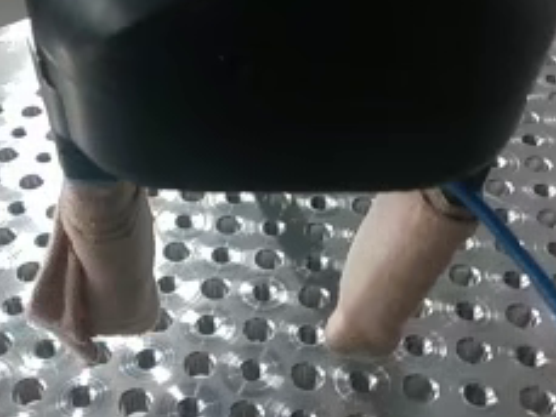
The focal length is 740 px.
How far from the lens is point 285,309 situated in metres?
0.21

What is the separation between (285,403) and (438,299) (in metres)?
0.06

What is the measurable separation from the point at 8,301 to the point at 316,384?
0.09 metres

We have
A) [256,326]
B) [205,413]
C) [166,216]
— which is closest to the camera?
[205,413]

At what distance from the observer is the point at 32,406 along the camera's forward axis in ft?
0.59

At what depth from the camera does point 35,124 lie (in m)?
0.28

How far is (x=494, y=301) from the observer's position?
0.21 meters

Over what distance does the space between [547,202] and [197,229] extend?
0.11 m

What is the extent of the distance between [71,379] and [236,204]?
8.3cm

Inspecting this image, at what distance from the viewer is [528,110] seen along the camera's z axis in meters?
0.29

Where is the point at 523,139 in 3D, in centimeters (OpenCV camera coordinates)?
(8.7, -2.4, 27.4)

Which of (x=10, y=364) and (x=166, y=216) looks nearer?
(x=10, y=364)

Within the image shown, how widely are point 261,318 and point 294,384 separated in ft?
0.08

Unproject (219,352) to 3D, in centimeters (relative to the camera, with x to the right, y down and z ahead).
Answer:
(-1.6, 3.9, 19.5)

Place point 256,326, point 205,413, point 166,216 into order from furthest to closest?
1. point 166,216
2. point 256,326
3. point 205,413

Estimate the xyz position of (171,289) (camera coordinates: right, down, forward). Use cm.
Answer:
(-3.1, 2.4, 21.4)

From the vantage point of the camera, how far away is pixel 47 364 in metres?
0.19

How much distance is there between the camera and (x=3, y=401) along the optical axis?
18.1cm

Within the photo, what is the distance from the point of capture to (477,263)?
22.3 cm

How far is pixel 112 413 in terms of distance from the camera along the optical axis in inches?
7.05

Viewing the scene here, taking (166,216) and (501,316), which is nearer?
(501,316)
